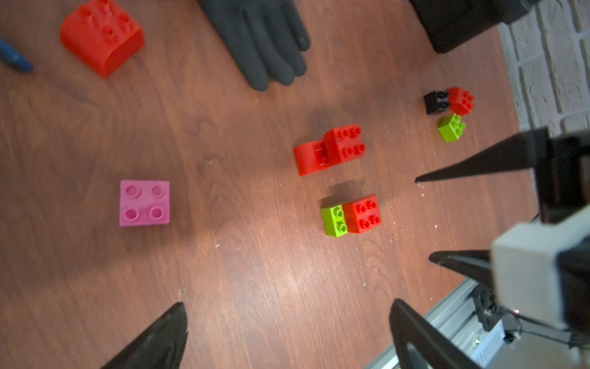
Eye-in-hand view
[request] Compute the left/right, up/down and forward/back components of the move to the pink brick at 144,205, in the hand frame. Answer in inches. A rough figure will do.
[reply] Left by 4 inches, up by 0 inches and forward by 3 inches
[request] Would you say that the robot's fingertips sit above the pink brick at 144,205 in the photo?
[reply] No
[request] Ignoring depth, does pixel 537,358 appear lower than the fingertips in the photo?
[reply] Yes
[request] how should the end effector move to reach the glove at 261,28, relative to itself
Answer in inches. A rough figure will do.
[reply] Left by 1 inch, up by 5 inches and forward by 7 inches
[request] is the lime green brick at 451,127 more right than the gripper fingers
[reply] Yes
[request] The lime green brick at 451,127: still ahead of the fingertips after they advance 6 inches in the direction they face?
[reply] Yes
